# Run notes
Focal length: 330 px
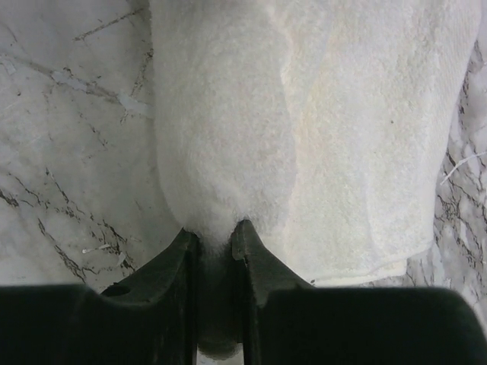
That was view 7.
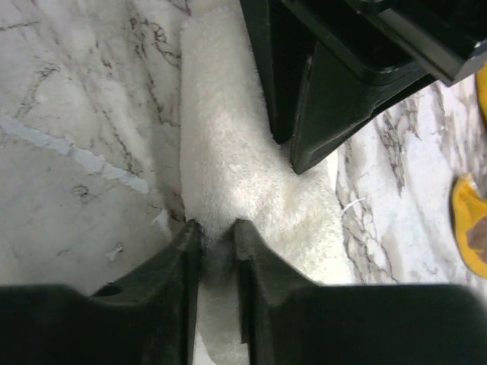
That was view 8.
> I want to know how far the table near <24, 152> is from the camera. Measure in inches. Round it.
5 inches.
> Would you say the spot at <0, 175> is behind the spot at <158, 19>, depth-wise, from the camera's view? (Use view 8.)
No.
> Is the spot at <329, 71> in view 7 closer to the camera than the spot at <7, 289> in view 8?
No.
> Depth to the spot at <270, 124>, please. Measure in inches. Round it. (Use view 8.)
6 inches.
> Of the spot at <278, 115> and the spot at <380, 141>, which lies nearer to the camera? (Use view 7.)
The spot at <278, 115>.
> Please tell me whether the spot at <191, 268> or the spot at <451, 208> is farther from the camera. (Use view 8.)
The spot at <451, 208>.
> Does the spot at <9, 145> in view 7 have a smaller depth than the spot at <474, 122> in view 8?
Yes.
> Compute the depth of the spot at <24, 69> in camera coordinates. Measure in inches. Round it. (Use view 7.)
5 inches.
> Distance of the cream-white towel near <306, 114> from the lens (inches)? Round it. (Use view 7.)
6 inches.
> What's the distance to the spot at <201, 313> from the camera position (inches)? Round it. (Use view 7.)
5 inches.
